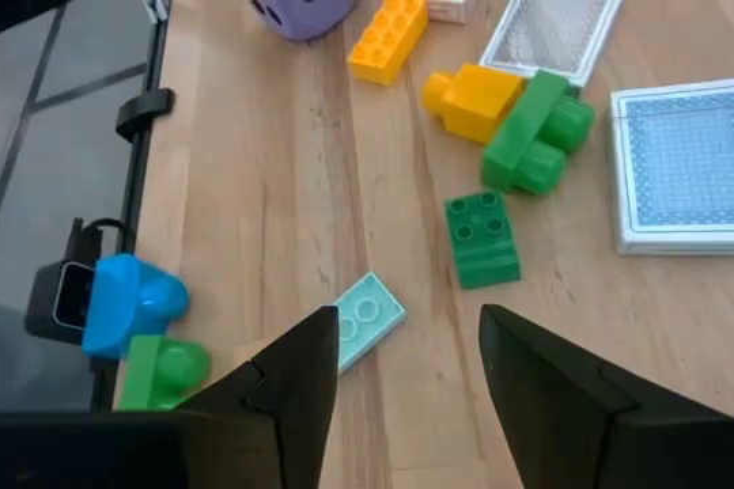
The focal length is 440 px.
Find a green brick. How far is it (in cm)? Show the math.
Location: (480, 231)
Edge pixels: (472, 196), (491, 284)
Span in the image = sqrt((491 - 472)^2 + (284 - 196)^2) = 90 px
Real span: about 4.9 cm
Depth = focal length * real span / span in the image = 440 * 4.9 / 90 = 24.0 cm
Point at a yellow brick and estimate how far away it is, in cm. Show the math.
Location: (393, 33)
Edge pixels: (370, 26), (410, 51)
Span in the image = sqrt((410 - 370)^2 + (51 - 26)^2) = 47 px
Real span: about 3.4 cm
Depth = focal length * real span / span in the image = 440 * 3.4 / 47 = 31.8 cm
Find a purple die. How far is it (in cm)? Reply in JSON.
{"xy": [302, 19], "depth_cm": 33.9}
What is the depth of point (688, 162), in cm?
21.4
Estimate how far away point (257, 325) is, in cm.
27.7
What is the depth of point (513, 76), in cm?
25.2
